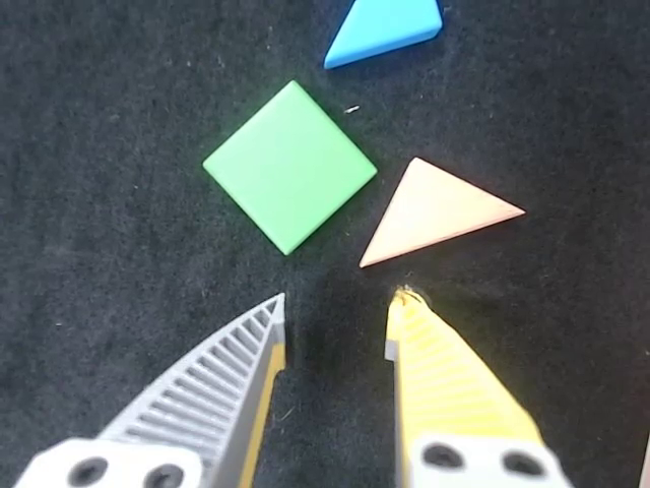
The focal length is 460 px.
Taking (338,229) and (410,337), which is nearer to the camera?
(410,337)

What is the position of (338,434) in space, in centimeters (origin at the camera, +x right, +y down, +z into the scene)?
(0.7, 5.9, 14.0)

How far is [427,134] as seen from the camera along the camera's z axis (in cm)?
13.7

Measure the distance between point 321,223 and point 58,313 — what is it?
83mm

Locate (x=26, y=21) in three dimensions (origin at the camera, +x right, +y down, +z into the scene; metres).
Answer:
(-0.085, -0.064, 0.137)

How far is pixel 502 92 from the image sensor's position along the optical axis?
137mm

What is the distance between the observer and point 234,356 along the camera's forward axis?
104 millimetres

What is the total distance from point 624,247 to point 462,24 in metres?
0.082

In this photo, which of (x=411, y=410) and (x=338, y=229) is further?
(x=338, y=229)

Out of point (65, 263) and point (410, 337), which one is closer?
point (410, 337)

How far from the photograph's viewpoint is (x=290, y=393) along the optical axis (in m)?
0.140

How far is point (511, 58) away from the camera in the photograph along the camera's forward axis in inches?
5.38

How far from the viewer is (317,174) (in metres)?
0.128

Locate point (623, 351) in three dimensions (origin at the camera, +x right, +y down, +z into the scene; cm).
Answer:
(9.3, 3.4, 14.0)

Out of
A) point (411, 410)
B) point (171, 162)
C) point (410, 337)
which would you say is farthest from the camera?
point (171, 162)

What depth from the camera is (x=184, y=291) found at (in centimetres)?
13.9

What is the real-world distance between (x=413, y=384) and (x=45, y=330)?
11.0 cm

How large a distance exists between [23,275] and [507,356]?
147 millimetres

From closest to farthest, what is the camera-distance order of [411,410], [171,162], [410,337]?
[411,410]
[410,337]
[171,162]

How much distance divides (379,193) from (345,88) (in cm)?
3.3

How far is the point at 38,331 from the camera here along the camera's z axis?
0.139 meters

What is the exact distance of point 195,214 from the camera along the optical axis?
5.44 inches

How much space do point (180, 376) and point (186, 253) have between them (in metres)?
0.050
